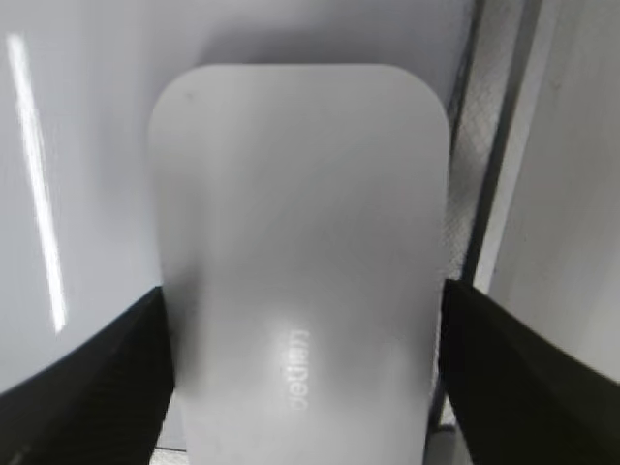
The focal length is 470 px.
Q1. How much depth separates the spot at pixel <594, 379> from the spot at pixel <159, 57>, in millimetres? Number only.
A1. 61

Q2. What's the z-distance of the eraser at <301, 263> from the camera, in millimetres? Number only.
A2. 101

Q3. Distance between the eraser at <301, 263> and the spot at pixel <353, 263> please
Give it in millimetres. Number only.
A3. 11

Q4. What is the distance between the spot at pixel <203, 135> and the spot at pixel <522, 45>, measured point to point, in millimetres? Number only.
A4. 86

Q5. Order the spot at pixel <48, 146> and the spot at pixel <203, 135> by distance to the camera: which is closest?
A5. spot at pixel <203, 135>

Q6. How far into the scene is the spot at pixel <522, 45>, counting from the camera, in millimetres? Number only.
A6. 124

